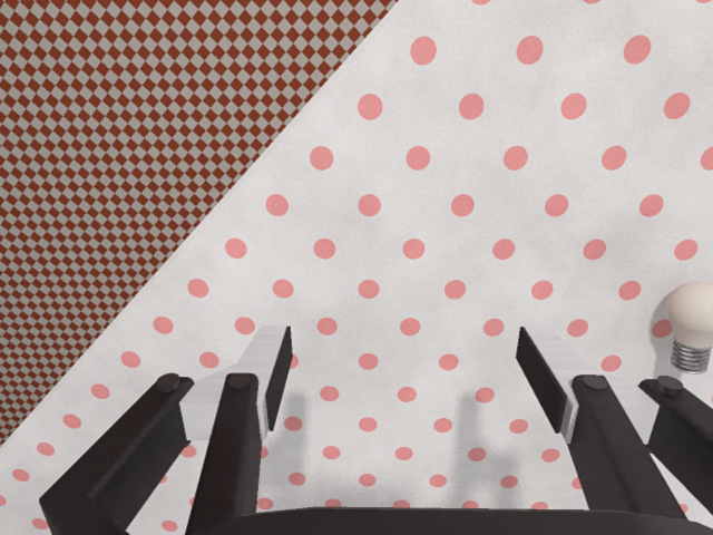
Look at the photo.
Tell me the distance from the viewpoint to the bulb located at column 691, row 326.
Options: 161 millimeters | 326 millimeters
161 millimeters
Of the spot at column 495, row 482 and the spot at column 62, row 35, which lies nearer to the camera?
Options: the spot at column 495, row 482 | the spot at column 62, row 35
the spot at column 495, row 482
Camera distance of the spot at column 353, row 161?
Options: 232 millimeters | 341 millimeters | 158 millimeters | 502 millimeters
158 millimeters
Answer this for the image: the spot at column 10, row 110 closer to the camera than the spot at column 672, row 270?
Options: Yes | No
No
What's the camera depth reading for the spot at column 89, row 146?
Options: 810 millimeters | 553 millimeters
810 millimeters
